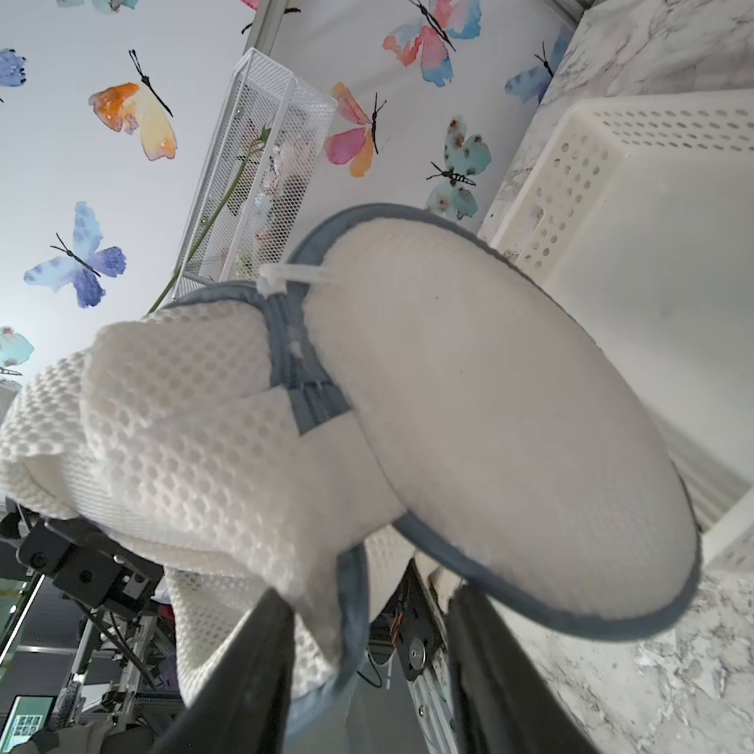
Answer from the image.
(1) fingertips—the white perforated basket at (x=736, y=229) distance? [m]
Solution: about 0.403 meters
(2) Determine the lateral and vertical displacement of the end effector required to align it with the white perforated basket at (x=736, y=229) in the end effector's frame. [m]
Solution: 0.288 meters to the right, 0.036 meters up
